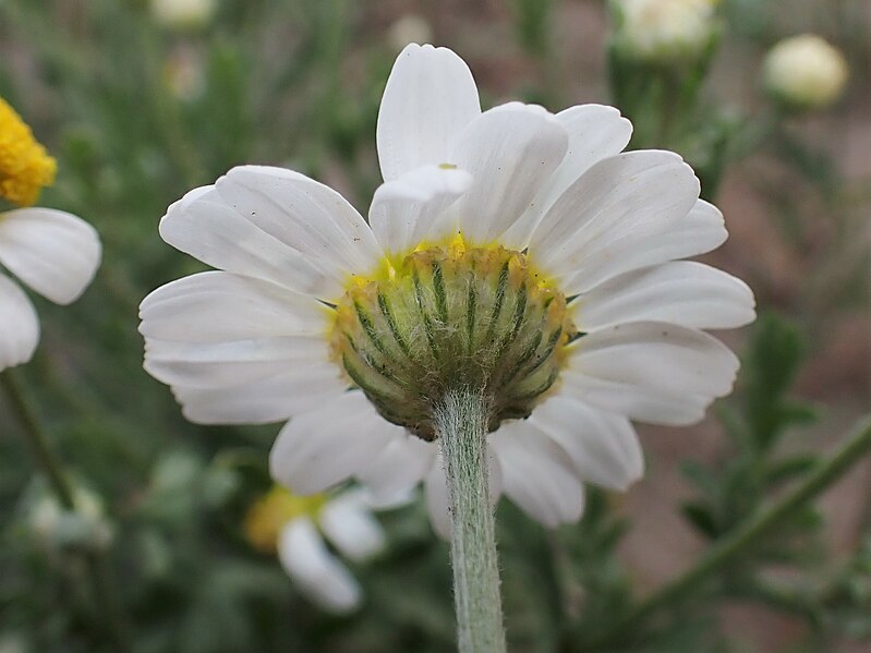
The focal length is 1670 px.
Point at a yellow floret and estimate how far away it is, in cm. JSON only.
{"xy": [277, 516], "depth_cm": 13.0}
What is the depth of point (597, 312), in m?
0.088
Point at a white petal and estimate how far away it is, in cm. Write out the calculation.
Position in the image: (238, 348)
Edges: (142, 322), (345, 383)
Size in pixels = sqrt((345 - 142)**2 + (383 - 322)**2) = 212 px
Physical size ~ 1.1 cm
Depth = focal length * physical size / size in pixels = 1670 * 1.1 / 212 = 8.7 cm
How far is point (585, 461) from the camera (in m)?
0.094
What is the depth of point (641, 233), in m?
0.082
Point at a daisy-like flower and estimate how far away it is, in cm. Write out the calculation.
Position in the image: (455, 298)
Edges: (145, 315), (742, 285)
Size in pixels = sqrt((742 - 145)**2 + (315 - 285)**2) = 598 px
Physical size ~ 3.0 cm
Depth = focal length * physical size / size in pixels = 1670 * 3.0 / 598 = 8.4 cm
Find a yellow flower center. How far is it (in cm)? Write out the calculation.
Position in the image: (452, 333)
Edges: (330, 341), (570, 322)
Size in pixels = sqrt((570 - 330)**2 + (341 - 322)**2) = 241 px
Physical size ~ 1.2 cm
Depth = focal length * physical size / size in pixels = 1670 * 1.2 / 241 = 8.3 cm
